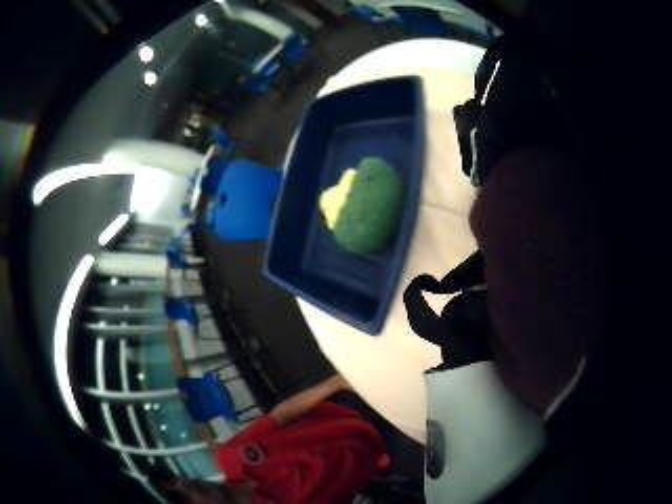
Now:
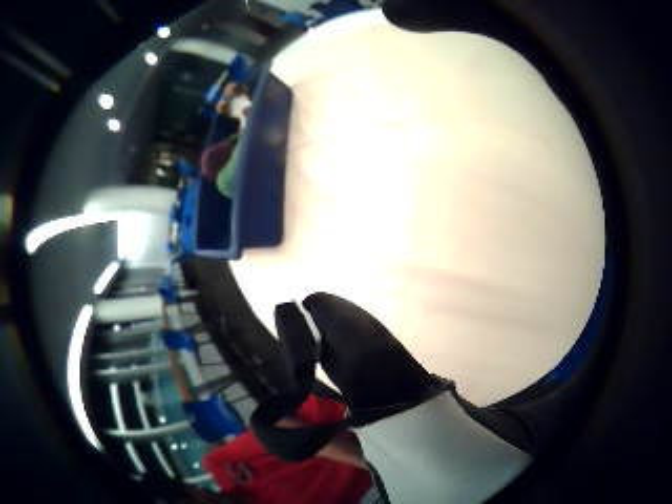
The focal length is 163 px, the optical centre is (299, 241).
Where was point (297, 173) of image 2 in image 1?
[421, 229]
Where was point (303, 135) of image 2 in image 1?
[435, 188]
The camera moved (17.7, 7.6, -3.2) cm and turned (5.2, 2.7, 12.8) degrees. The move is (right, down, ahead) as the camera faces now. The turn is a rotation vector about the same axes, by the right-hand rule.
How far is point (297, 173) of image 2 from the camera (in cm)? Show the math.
Match in image 1: (421, 229)
Lens distortion: too large to triangulate
Depth by eye ≈ 26.1 cm
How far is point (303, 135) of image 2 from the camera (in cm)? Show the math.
Match in image 1: (435, 188)
Lens distortion: too large to triangulate
Depth by eye ≈ 25.3 cm
